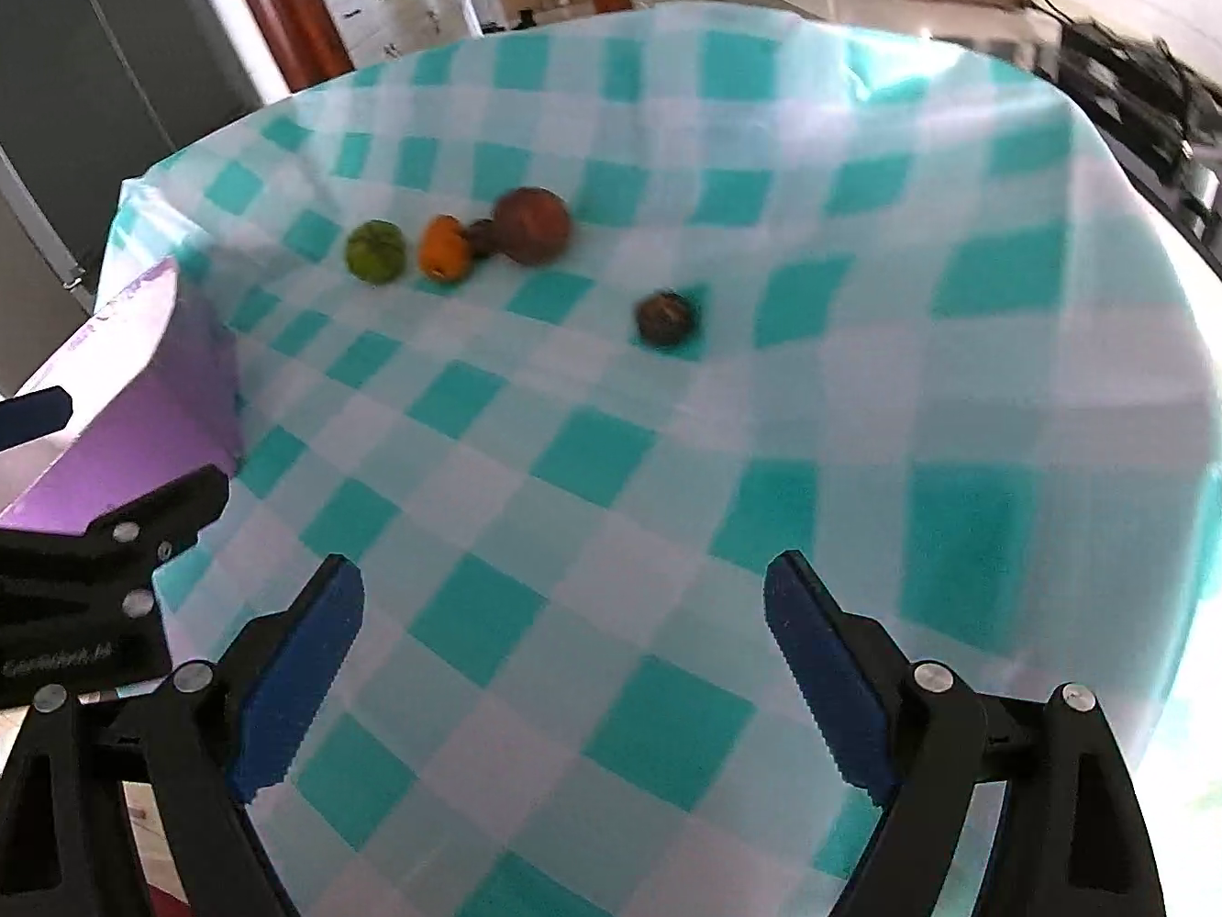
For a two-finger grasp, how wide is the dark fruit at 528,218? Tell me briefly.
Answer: A gripper closing on the dark fruit at 528,218 needs an opening of about 6.2 centimeters.
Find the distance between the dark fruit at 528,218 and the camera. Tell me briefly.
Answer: The camera is separated from the dark fruit at 528,218 by 42.4 centimeters.
